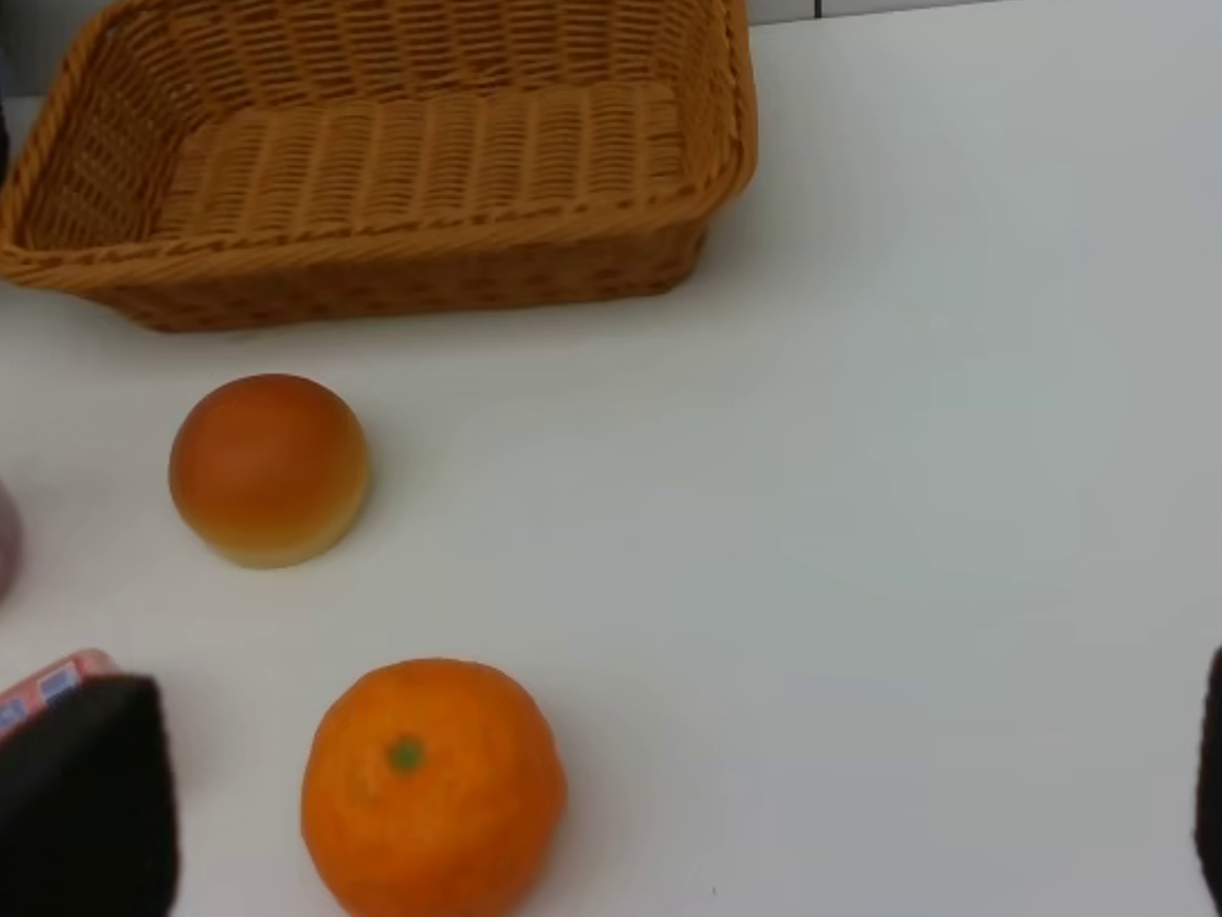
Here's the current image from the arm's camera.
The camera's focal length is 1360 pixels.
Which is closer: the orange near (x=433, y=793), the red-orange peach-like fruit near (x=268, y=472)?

The orange

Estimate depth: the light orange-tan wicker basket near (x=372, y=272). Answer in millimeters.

Around 519 millimeters

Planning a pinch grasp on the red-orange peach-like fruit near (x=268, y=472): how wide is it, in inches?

Around 2.6 inches

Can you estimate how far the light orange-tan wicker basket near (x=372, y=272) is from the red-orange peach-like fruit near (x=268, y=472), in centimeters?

Around 10.2 centimeters

